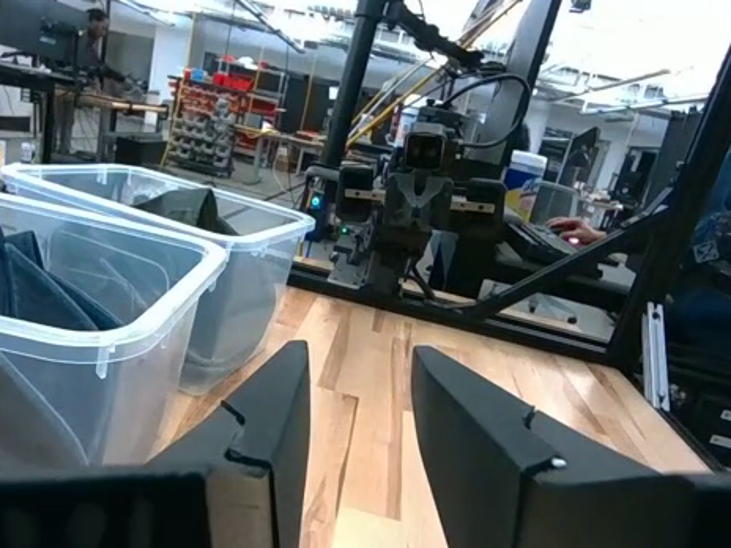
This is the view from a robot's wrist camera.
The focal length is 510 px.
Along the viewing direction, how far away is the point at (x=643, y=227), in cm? Approximately 71 centimetres.
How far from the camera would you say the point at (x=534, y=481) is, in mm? Approximately 60 millimetres.
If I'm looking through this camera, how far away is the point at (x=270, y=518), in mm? Approximately 61 millimetres.
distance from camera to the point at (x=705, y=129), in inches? Approximately 26 inches.
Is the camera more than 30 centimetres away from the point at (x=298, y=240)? Yes.
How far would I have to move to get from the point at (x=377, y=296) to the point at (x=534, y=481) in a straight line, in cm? Approximately 64 centimetres.
